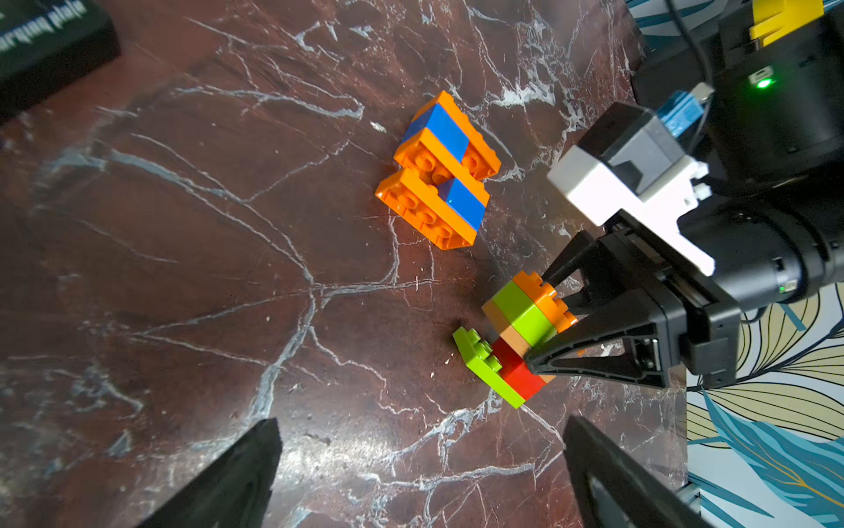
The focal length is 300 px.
(1) lateral offset of the lime-green brick at pixel (476, 349) from the gripper fingers in cm?
Solution: right: 3.8
(2) How far to go forward till I'm level with the lime-green brick at pixel (476, 349) in cm? Digits only.
Solution: 9.2
